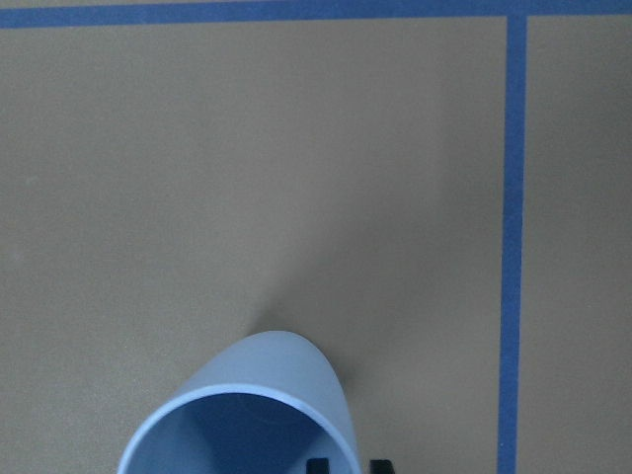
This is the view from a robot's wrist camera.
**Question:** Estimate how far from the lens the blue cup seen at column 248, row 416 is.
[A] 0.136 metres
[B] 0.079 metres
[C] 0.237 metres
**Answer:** [C] 0.237 metres

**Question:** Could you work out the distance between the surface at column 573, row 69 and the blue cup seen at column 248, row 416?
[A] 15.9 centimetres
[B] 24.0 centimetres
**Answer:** [B] 24.0 centimetres

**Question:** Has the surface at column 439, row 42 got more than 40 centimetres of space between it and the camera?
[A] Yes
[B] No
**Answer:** [B] No

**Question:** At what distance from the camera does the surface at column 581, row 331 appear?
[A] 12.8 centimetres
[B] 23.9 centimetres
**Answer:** [B] 23.9 centimetres

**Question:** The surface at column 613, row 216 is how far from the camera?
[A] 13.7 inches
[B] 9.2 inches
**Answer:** [B] 9.2 inches

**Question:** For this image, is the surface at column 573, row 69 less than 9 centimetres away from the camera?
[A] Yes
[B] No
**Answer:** [B] No

